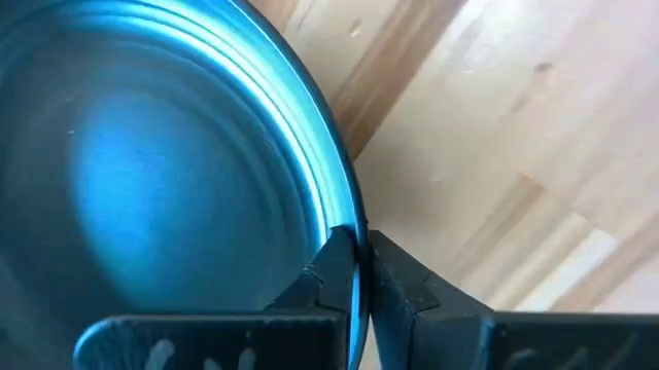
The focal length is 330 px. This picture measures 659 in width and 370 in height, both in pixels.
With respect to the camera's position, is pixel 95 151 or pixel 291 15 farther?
pixel 95 151

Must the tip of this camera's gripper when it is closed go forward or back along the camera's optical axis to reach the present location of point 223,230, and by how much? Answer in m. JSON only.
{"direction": "forward", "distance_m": 0.020}

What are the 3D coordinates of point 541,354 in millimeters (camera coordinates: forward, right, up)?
(37, 23, -18)

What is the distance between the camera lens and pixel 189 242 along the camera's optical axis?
0.133m

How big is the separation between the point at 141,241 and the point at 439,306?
0.124 meters

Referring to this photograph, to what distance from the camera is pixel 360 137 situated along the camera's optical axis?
0.113 metres

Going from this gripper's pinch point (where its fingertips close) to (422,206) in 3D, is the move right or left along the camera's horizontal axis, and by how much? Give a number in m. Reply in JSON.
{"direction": "right", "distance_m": 0.022}

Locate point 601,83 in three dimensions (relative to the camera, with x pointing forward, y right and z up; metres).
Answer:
(0.097, 0.080, 0.031)

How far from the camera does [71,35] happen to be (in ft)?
0.388

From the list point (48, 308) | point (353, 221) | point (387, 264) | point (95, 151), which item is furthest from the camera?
point (48, 308)

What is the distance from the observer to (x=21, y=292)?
0.151 metres

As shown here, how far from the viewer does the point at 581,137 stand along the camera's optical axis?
0.102m

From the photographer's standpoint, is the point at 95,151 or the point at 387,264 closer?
the point at 387,264

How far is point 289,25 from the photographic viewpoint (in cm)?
10.7

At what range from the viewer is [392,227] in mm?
120

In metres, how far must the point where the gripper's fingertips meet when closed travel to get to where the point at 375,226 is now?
0.014

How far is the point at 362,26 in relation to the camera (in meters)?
0.103

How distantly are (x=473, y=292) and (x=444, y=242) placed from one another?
23mm

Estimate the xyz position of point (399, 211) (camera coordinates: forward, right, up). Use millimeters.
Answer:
(118, 24, -8)

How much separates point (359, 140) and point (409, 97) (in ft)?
0.070

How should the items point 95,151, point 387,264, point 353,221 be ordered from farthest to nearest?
point 95,151
point 353,221
point 387,264

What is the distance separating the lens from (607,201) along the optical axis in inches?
4.17

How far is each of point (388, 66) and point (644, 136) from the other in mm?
80

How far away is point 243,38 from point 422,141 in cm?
6.6

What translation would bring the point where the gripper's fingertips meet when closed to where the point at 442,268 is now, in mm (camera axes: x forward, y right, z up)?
(12, 30, -10)

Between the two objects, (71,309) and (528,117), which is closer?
(528,117)
